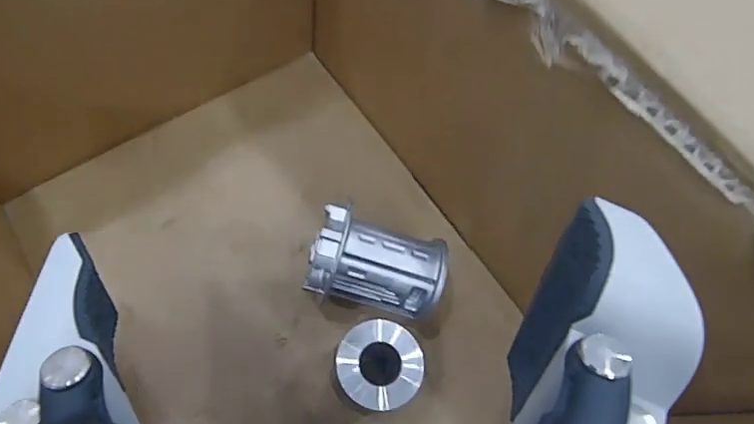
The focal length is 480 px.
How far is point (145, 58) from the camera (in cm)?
25.0
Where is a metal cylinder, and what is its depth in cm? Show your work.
Location: (362, 262)
Edges: (313, 243), (446, 279)
Size in pixels = √((446 − 313)² + (279 − 243)²) = 138 px
Physical size ≈ 6.5 cm
Distance from the camera = focal length × physical size ÷ size in pixels = 480 × 6.5 ÷ 138 = 22.6 cm
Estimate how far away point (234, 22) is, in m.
0.270
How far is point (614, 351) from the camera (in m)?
0.078
